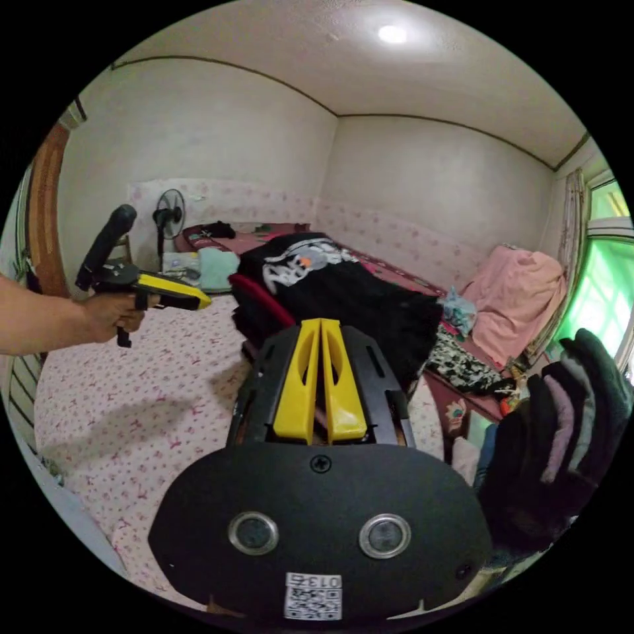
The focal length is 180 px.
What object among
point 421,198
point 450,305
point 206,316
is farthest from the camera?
point 421,198

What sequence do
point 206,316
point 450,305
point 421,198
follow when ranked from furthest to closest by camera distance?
point 421,198, point 450,305, point 206,316

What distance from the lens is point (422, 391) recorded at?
40.2 cm

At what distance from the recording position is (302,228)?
2475 mm

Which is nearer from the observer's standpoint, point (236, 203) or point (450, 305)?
point (450, 305)

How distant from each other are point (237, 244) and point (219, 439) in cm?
157.6

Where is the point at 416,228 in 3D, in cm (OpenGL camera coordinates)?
(111.8, 104.6, -174.1)

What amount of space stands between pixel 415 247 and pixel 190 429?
231.1 cm

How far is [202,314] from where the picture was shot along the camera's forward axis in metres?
0.46

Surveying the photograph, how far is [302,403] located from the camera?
0.07 metres

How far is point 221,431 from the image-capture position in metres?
0.25

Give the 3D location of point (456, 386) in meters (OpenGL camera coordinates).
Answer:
(0.526, -0.245, -0.549)

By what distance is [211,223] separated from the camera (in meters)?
1.57

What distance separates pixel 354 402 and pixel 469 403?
0.74m

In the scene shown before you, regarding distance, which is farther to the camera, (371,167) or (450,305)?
(371,167)

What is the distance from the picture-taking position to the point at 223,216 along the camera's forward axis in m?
1.62

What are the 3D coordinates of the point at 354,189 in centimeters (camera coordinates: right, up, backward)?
(50.5, 175.0, -205.0)

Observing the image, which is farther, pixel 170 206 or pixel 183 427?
pixel 170 206

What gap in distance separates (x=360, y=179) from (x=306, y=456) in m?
2.75

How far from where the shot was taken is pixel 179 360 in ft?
1.08

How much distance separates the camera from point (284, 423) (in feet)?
0.20

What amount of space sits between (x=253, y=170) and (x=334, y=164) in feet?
4.12

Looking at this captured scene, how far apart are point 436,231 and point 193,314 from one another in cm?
221.2
